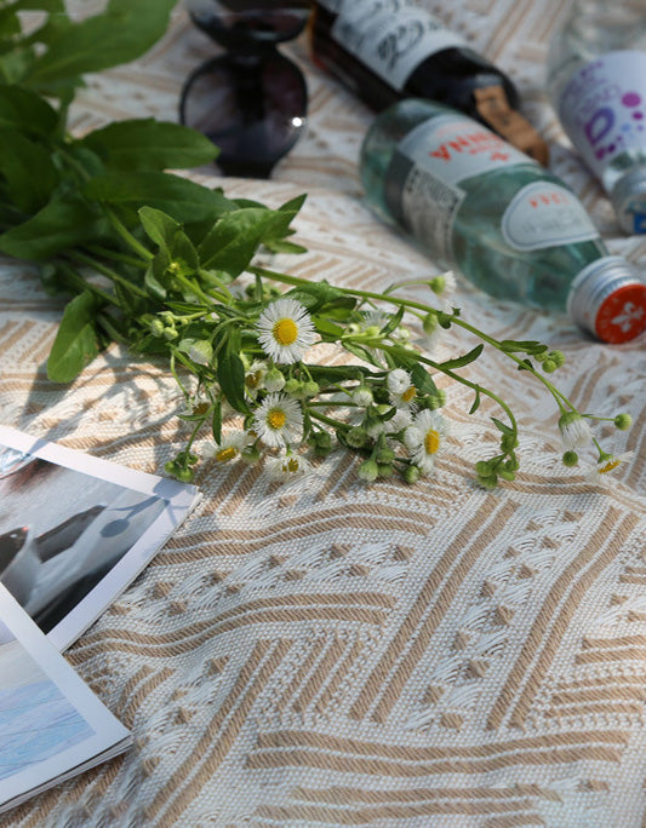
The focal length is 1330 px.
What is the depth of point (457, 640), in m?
0.469
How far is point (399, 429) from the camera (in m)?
0.501
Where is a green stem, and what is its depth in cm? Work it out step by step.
Location: (427, 309)
Edge pixels: (250, 268), (575, 408)
Size in the image = sqrt((575 - 250)^2 + (408 - 268)^2) = 354 px
Physical size ≈ 13.3 cm
Depth = focal length * physical size / size in the image = 1330 * 13.3 / 354 = 50.0 cm
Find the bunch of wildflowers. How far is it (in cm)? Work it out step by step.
Location: (285, 372)
Edge pixels: (86, 285), (619, 459)
Size in the image = sqrt((619 - 86)^2 + (459 - 285)^2) = 561 px
Physical size ≈ 21.4 cm
Depth = focal length * physical size / size in the image = 1330 * 21.4 / 561 = 50.7 cm
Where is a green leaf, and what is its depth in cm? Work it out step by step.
Location: (159, 195)
Edge pixels: (87, 183), (229, 206)
Size in the image = sqrt((229 - 87)^2 + (206 - 183)^2) = 144 px
Physical size ≈ 6.2 cm
Depth = focal length * physical size / size in the image = 1330 * 6.2 / 144 = 57.3 cm
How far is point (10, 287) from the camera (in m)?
0.619
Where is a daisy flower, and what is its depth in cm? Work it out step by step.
Location: (285, 331)
Edge pixels: (283, 299), (289, 363)
Size in the image = sqrt((289 - 283)^2 + (363 - 299)^2) = 64 px
Physical size ≈ 2.3 cm
Depth = focal length * physical size / size in the image = 1330 * 2.3 / 64 = 47.8 cm
